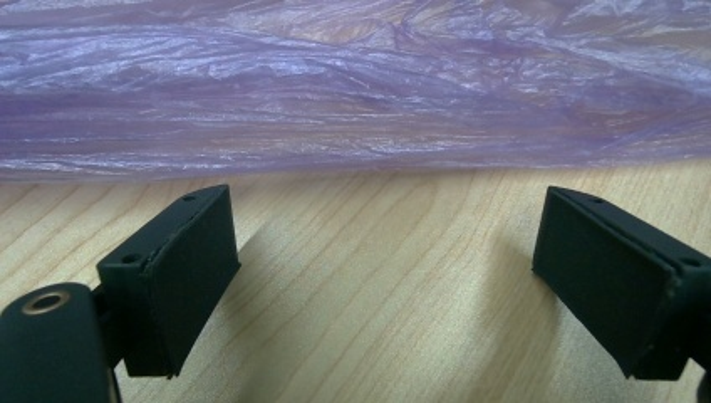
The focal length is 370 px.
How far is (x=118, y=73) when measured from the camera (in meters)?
0.111

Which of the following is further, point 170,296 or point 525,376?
point 525,376

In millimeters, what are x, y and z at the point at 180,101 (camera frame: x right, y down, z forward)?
(-52, -30, 108)

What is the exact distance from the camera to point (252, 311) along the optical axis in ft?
0.311

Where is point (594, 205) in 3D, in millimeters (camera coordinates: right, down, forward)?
(50, 1, 76)

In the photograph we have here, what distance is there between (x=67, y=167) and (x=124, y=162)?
0.71 inches

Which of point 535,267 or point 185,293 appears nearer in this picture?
point 185,293

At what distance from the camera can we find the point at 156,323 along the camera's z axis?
6.0 cm

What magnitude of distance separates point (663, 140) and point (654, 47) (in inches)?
1.28

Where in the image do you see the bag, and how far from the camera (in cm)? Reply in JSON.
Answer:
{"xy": [352, 84], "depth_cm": 11.1}

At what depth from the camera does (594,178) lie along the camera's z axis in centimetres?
11.2

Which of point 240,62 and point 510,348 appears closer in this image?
point 510,348

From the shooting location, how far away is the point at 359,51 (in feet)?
0.388

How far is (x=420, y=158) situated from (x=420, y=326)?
51 millimetres

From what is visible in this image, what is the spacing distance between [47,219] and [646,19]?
21.0 cm

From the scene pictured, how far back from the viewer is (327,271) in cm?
9.9

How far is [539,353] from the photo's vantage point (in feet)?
0.295

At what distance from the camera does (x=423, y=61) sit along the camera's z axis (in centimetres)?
11.6
